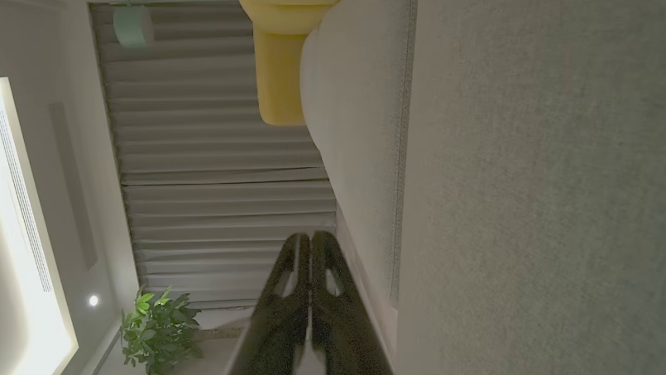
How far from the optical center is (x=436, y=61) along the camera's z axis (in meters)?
0.309

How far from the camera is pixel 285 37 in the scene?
2.657 m

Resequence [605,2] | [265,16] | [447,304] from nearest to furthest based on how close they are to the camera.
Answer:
[605,2] < [447,304] < [265,16]

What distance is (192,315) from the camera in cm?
334.0

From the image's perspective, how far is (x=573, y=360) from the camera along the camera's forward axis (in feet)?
0.528

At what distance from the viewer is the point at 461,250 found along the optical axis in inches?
10.04

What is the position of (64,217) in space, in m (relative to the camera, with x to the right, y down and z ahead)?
(-2.226, 0.244, 3.221)

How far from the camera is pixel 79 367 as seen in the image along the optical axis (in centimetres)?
325.0

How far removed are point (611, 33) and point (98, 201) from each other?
421.8 centimetres

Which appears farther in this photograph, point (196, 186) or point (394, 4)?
point (196, 186)

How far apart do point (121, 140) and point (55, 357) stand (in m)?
1.890

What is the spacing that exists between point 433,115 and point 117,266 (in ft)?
14.111

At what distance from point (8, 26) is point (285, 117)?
6.483ft

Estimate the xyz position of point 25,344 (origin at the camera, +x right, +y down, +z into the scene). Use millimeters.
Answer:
(-2223, 1132, 2703)

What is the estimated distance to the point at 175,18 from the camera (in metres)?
3.389

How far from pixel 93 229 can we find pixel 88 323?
861 millimetres

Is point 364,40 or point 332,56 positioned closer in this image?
point 364,40

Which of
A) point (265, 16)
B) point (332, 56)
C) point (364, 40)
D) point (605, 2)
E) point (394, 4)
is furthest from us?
point (265, 16)

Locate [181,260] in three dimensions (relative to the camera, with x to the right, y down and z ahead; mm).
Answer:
(-1533, 736, 3997)

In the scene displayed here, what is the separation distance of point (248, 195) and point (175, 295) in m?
1.148

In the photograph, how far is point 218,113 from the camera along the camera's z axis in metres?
3.633

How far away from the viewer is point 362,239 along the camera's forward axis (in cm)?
74.0

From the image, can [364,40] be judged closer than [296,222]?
Yes
